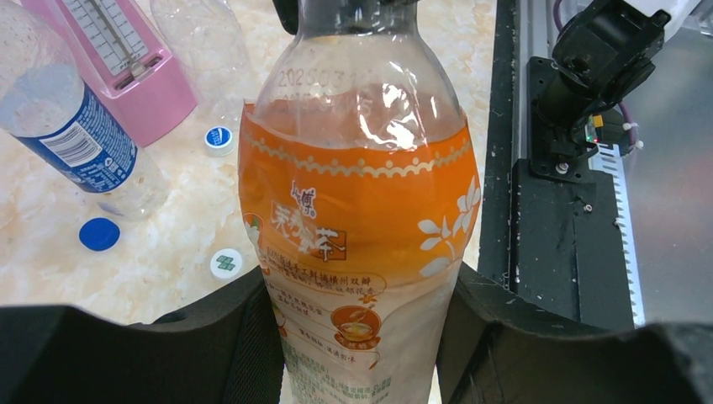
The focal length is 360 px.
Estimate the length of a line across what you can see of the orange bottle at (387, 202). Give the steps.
True size: about 5.8 cm
Endpoints: (240, 202), (479, 202)
Apparent size = 479 - 240 = 239 px
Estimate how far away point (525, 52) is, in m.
0.526
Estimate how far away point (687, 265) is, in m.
0.384
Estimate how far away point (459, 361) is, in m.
0.102
